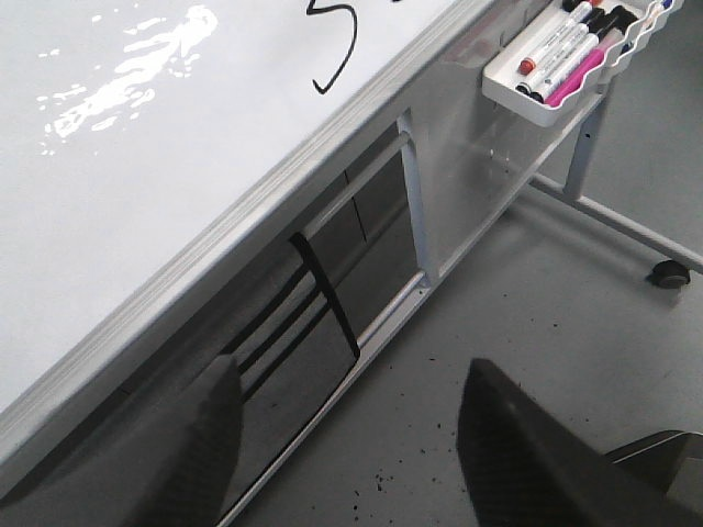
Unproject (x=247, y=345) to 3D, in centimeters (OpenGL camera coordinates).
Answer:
(-8.7, -8.7, -45.2)

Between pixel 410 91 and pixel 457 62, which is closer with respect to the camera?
pixel 410 91

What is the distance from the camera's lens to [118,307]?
0.295 m

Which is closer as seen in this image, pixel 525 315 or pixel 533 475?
pixel 533 475

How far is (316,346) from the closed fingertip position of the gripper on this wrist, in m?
0.438

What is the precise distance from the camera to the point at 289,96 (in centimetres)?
32.7

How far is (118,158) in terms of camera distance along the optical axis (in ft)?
0.935

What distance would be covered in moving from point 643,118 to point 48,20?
1363 mm

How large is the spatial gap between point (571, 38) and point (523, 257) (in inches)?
27.71

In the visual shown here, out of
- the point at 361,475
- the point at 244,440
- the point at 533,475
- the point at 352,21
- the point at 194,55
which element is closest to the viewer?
the point at 533,475

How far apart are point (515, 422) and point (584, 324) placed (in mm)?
1110

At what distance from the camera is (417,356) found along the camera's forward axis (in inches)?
43.67

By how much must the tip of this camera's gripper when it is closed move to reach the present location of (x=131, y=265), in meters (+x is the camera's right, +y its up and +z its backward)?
(-0.120, 0.020, -0.180)

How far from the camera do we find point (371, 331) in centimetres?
68.2

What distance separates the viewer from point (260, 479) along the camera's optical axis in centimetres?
63.6

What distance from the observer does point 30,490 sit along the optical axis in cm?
35.2

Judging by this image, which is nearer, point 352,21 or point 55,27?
point 55,27

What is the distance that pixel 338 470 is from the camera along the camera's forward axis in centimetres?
102.1

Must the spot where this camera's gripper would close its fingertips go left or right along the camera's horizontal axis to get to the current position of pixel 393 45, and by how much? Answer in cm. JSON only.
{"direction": "right", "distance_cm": 2.8}

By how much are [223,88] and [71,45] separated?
7.6 cm

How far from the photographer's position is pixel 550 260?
1.177 m

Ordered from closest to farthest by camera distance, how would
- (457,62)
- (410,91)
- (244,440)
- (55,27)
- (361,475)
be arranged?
(55,27) < (410,91) < (457,62) < (244,440) < (361,475)

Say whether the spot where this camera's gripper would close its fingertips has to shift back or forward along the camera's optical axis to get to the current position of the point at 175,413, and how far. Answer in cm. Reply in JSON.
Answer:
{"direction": "back", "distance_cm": 3.0}

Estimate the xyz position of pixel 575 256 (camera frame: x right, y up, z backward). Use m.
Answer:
(0.480, -0.032, -1.174)

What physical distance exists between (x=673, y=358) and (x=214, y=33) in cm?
106.0

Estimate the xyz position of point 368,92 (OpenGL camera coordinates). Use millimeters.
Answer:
(11, 97, -352)

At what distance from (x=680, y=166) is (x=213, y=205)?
1.242m
